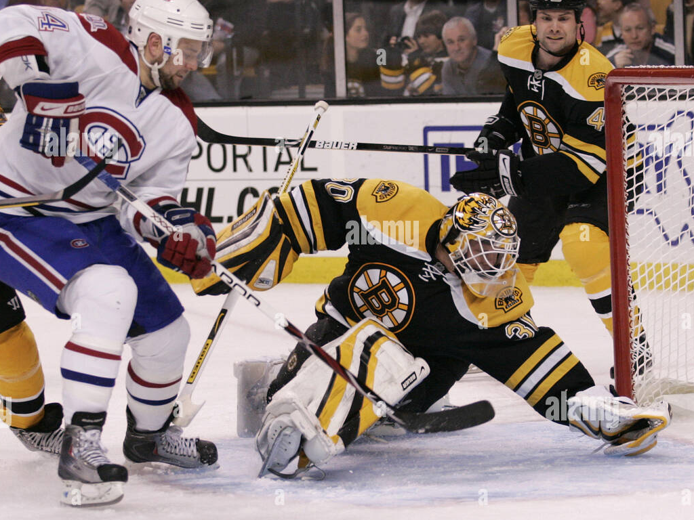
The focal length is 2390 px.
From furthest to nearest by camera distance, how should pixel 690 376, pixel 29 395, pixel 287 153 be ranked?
pixel 287 153 → pixel 690 376 → pixel 29 395

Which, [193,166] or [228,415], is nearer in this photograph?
[228,415]

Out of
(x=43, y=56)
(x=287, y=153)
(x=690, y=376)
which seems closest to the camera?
(x=43, y=56)

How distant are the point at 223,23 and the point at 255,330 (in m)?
3.20

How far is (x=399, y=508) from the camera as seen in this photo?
4818 millimetres

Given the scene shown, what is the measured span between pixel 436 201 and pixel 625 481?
3.12 feet

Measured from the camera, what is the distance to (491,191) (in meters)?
7.02

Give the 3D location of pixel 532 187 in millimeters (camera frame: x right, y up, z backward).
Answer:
(520, 203, -6697)

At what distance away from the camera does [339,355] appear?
529cm

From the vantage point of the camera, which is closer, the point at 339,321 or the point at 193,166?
the point at 339,321

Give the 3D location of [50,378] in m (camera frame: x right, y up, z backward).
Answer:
(-0.97, -0.39, -7.80)

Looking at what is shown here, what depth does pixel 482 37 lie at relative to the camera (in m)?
11.1

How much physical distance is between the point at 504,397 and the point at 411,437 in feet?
3.14

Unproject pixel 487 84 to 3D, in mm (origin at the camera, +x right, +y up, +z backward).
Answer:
(655, 819, -11111)

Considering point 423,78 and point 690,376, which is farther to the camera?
point 423,78

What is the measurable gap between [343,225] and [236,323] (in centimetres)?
357

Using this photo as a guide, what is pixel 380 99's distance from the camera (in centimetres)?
1088

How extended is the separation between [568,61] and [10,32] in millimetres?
2533

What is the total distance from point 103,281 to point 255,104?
6.53 m

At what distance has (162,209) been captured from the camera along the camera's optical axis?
16.8 ft

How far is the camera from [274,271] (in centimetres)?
562

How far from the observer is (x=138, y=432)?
216 inches

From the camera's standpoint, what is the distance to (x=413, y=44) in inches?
447
